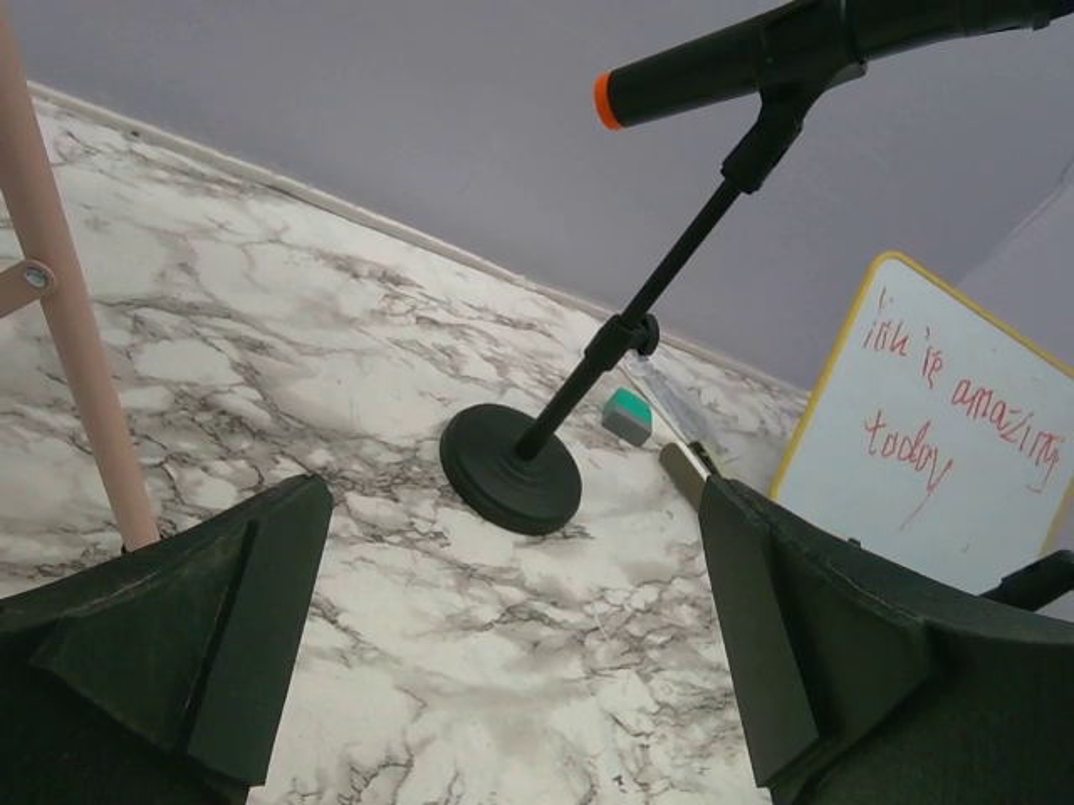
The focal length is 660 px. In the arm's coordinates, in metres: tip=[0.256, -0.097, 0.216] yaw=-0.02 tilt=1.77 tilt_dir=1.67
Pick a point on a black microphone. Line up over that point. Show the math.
Black microphone: pixel (792, 42)
Where the gripper would land: below the picture
Offset right in the picture ~ 0.079 m
Offset up in the picture ~ 0.244 m
Picture right, in the arm's axes = (cos(yaw), sin(yaw)) = (cos(-0.02), sin(-0.02)) = (1.000, -0.020)
Picture up, in the arm's axes = (-sin(yaw), cos(yaw)) = (0.020, 1.000)
Move = offset right * picture right + offset up * picture up = 0.079 * (1.000, -0.020) + 0.244 * (0.020, 1.000) = (0.084, 0.242) m
Goal = tip + move = (0.256, -0.097) + (0.084, 0.242) = (0.340, 0.145) m
Length of the move = sqrt(0.084**2 + 0.242**2) = 0.256 m
Lined up already (within 0.02 m)? 0.256 >= 0.02, so no
